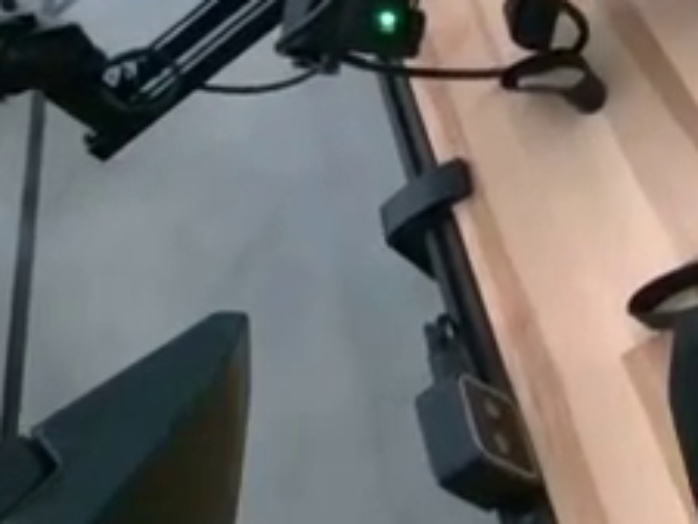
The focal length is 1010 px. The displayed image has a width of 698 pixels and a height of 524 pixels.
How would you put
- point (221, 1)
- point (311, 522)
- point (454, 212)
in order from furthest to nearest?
point (311, 522)
point (221, 1)
point (454, 212)

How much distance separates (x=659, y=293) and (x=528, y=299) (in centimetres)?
8.0

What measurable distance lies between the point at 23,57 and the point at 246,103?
1.650m

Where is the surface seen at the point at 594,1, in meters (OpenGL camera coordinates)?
(0.142, 0.151, -0.575)

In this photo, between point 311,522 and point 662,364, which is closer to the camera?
point 662,364

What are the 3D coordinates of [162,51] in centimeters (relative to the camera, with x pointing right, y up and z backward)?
(-15.6, 17.8, -84.2)

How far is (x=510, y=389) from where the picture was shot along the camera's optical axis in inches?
19.38

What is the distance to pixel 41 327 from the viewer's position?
8.239 feet

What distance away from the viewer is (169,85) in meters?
0.830

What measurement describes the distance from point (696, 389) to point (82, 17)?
3249 millimetres

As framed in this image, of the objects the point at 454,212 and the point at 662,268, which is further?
the point at 454,212

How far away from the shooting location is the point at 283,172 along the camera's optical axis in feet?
7.170

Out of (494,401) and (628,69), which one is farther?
(628,69)

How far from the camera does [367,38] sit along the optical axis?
19.73 inches

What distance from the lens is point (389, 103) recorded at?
655mm

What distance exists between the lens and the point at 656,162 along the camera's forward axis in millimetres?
497

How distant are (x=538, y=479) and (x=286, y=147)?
1.814 m

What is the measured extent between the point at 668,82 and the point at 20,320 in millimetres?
2317

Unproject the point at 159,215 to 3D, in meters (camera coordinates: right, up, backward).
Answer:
(-0.447, 0.113, -2.414)

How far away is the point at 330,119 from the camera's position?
2.164 metres

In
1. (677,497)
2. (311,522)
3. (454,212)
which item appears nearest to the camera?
(677,497)

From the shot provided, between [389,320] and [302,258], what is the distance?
298mm

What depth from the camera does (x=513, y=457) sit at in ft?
1.464
